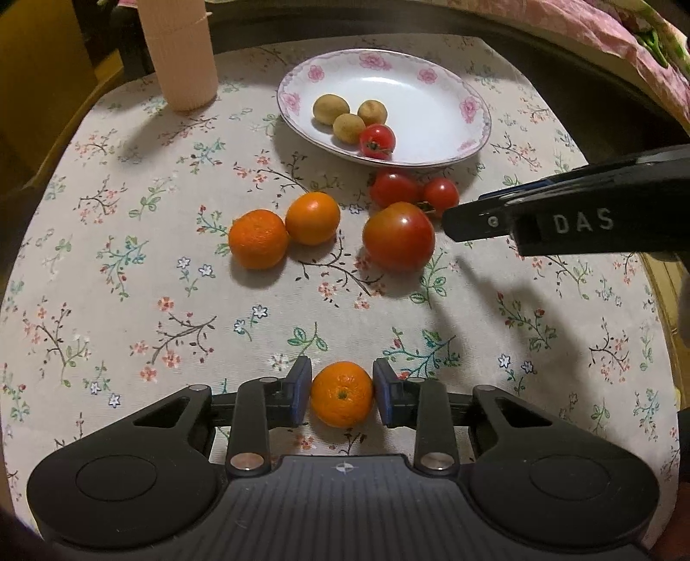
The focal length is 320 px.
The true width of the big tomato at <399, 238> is 40 millimeters.
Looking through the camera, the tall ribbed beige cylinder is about 201 millimeters away.
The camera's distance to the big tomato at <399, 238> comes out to 175 millimeters.
